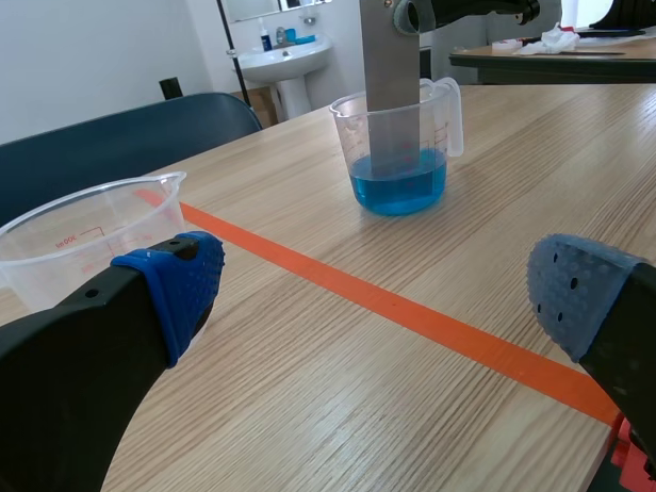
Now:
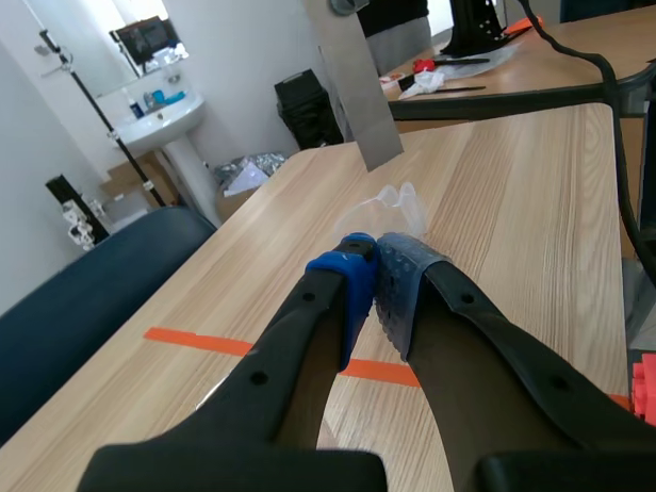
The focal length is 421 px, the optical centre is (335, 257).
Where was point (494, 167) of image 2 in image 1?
[588, 123]
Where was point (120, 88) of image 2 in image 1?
[258, 18]
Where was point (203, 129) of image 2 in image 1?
[322, 78]
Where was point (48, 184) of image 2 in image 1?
[161, 82]
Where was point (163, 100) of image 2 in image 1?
[293, 39]
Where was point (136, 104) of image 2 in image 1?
[267, 37]
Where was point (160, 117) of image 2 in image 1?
[285, 54]
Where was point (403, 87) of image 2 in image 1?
[524, 44]
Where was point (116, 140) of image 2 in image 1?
[233, 59]
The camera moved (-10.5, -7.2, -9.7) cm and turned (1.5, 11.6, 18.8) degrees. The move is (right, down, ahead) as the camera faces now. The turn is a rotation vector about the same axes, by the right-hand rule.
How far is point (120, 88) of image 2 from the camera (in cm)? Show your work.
Same point in image 1: (258, 18)
Lens distortion: small
Corrected for the turn = (258, 18) rotated by (-1.5, -11.6, -18.8) degrees = (90, 68)
Disparity in x = 90 - 120 = -30 px
Pixels from centre = 90 - 335 = -245 px
Depth = (focal length × move right - pixels from centre × move ahead) / disparity = (421 × (-10.5) - (-245) × (-9.7)) / (-30) = (-4420.5 - 2376.5) / (-30) = -6797 / (-30) = 226.6 cm
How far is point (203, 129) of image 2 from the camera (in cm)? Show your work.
Same point in image 1: (322, 78)
Lens distortion: small
Corrected for the turn = (322, 78) rotated by (-1.5, -11.6, -18.8) degrees = (179, 112)
Disparity in x = 179 - 203 = -24 px
Pixels from centre = 179 - 335 = -156 px
Depth = (focal length × move right - pixels from centre × move ahead) / disparity = (421 × (-10.5) - (-156) × (-9.7)) / (-24) = (-4420.5 - 1513.2) / (-24) = -5933.7 / (-24) = 247.2 cm
